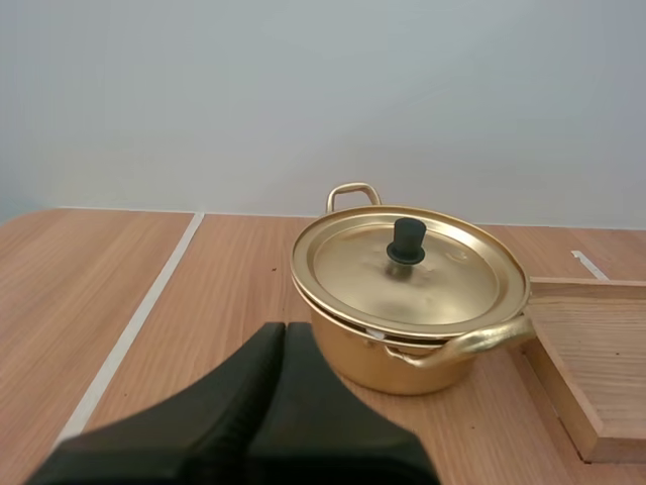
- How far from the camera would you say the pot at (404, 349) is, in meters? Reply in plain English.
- Seen from the camera, the pot at (404, 349) lies at a depth of 0.22 m.
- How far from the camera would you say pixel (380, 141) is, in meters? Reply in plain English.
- Seen from the camera, pixel (380, 141) lies at a depth of 0.45 m.
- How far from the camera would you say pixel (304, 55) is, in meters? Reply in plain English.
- Seen from the camera, pixel (304, 55) lies at a depth of 0.40 m.
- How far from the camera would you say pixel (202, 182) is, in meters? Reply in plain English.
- Seen from the camera, pixel (202, 182) lies at a depth of 0.48 m.
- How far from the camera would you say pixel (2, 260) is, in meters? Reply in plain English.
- Seen from the camera, pixel (2, 260) lies at a depth of 0.39 m.
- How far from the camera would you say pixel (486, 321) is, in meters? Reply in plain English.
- Seen from the camera, pixel (486, 321) lies at a depth of 0.23 m.
